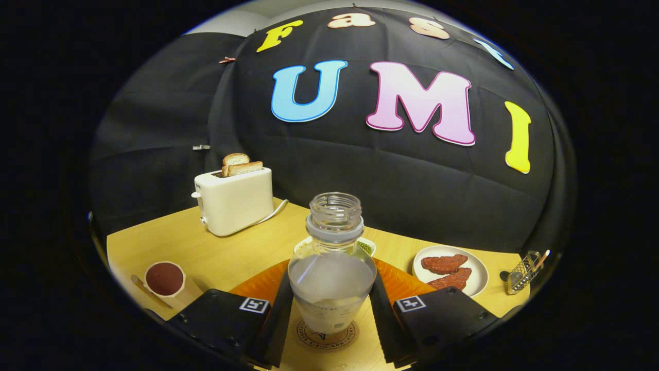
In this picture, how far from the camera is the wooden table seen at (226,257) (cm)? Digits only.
28.9

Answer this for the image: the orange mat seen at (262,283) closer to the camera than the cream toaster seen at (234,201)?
yes

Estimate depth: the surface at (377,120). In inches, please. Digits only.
18.2

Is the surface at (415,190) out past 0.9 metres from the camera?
no

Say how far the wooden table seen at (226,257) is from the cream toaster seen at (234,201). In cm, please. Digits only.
16.0

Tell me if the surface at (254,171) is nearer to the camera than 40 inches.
yes

